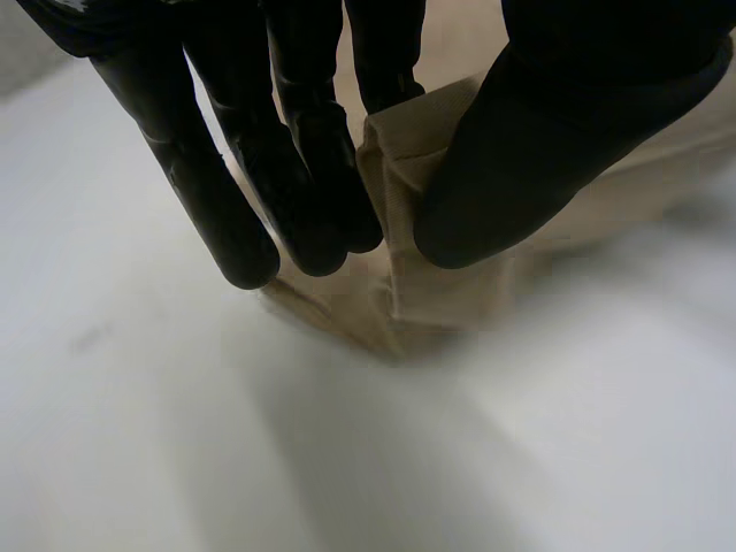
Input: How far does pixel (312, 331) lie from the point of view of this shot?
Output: 0.260 m
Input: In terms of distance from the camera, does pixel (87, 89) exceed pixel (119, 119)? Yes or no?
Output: yes
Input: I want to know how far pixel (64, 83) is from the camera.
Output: 0.626 m
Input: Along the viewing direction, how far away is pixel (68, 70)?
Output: 0.650 m
